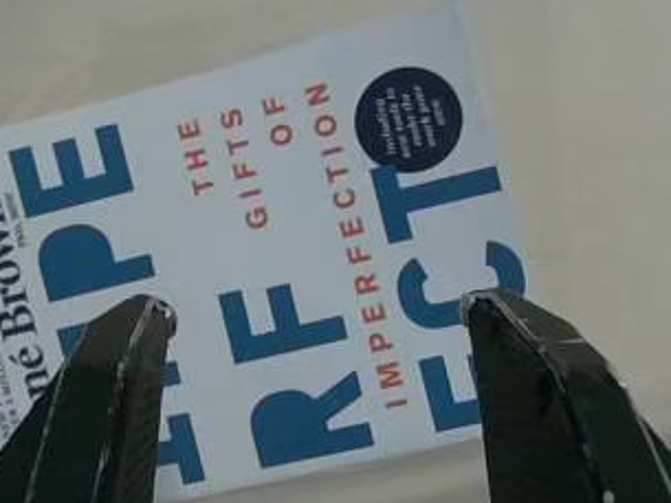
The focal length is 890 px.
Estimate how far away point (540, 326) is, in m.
0.096
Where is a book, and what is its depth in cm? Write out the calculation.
Location: (304, 196)
Endpoints: (181, 79), (292, 474)
Apparent size = sqrt((292 - 181)**2 + (474 - 79)**2) = 410 px
True size ~ 14.7 cm
Depth = focal length * true size / apparent size = 890 * 14.7 / 410 = 31.9 cm
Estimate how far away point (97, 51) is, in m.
0.402
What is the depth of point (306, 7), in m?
0.388
